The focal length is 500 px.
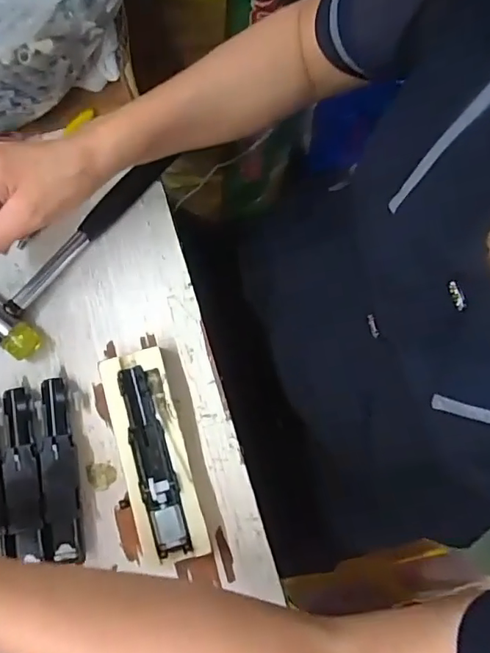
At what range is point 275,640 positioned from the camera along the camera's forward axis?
10.21 inches

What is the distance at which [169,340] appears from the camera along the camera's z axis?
15.08 inches

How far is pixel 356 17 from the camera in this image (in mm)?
299

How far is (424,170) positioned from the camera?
263 mm

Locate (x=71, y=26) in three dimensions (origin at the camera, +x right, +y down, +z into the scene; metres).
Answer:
(-0.118, -0.204, 0.310)

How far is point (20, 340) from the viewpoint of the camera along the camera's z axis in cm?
34.6

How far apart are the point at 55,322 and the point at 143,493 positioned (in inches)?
5.54

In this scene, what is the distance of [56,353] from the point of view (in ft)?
1.213

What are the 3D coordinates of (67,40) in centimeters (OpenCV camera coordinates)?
(-12.3, -19.9, 31.7)

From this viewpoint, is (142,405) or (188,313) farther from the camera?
(188,313)

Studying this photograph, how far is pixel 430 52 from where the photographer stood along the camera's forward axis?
25.1 cm

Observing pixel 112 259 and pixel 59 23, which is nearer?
pixel 59 23

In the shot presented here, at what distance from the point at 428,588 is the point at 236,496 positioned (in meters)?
0.412

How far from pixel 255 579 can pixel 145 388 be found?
0.483 ft

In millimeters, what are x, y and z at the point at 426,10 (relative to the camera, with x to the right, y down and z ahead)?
(87, -155, 246)

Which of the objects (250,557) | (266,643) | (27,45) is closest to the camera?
(266,643)

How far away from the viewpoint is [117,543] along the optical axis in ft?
1.165

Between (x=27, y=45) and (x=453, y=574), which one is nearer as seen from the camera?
(x=27, y=45)

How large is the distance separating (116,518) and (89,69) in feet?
1.149

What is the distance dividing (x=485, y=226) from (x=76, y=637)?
26.2 cm

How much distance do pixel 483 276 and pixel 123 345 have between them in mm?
241

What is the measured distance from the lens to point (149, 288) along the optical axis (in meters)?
0.390

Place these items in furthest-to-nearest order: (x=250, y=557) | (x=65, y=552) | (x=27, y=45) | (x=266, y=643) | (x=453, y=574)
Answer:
(x=453, y=574)
(x=250, y=557)
(x=65, y=552)
(x=27, y=45)
(x=266, y=643)
